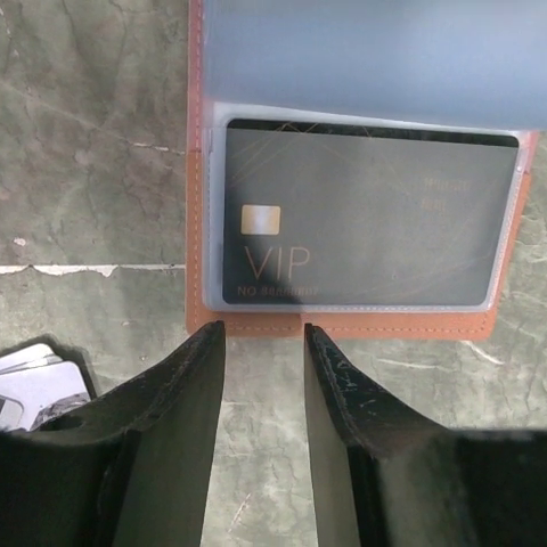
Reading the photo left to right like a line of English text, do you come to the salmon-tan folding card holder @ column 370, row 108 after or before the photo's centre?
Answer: After
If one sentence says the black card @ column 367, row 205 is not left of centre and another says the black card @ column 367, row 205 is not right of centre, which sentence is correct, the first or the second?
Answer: The first
